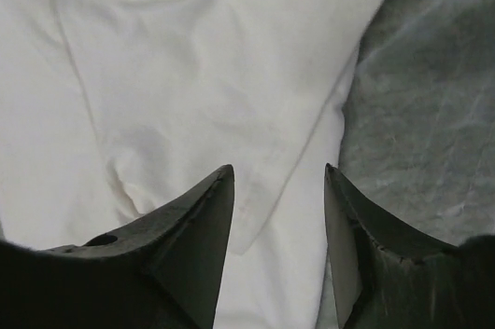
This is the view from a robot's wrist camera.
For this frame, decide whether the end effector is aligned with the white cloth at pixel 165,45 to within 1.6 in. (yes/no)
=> no
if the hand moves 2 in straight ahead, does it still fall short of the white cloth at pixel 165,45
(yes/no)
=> yes
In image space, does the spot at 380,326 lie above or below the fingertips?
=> below
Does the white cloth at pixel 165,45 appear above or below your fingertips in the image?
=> above
